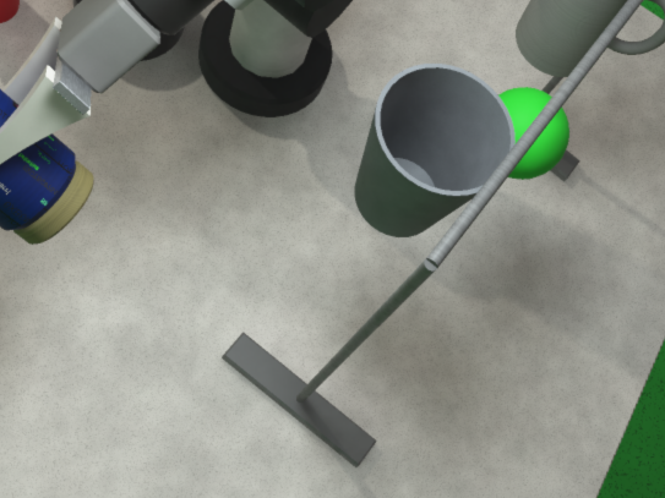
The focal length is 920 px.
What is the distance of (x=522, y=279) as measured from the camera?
3.117 feet

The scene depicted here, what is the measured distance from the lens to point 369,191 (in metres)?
0.590

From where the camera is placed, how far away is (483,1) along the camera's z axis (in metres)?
1.066

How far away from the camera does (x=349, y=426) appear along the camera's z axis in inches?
33.19

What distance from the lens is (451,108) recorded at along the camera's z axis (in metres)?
0.591

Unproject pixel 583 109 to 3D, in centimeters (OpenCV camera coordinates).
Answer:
(29.0, -16.1, 104.5)

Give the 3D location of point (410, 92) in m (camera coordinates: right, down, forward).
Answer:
(0.050, -0.099, 0.577)

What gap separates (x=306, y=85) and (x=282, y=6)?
6.07 inches

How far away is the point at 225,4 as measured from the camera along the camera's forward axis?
0.943 meters

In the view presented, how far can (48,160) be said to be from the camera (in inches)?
22.27

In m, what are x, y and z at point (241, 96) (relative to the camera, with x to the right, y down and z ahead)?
(-0.090, -0.152, 0.914)

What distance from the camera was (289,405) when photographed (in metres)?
0.837

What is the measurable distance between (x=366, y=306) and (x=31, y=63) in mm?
425

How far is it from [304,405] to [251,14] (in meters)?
0.363

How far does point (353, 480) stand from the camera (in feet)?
2.752
